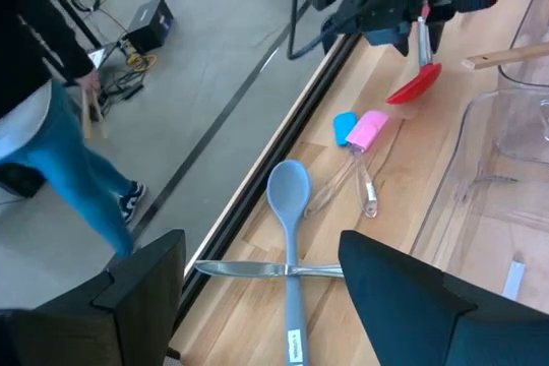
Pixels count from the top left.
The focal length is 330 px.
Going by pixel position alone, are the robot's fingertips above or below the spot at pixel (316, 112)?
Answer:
In the photo, the robot's fingertips are below the spot at pixel (316, 112).
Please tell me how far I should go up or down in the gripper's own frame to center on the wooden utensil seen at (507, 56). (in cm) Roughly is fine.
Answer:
Move the gripper 6 cm up.
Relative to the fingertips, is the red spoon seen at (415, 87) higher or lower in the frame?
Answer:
The red spoon seen at (415, 87) is higher in the frame.
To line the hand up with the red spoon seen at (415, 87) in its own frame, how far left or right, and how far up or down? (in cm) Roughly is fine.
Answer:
Go 22 cm to the right and 3 cm up.
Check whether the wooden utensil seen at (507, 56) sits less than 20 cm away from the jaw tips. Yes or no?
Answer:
No
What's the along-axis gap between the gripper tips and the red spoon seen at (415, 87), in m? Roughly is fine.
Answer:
About 0.33 m along the axis.
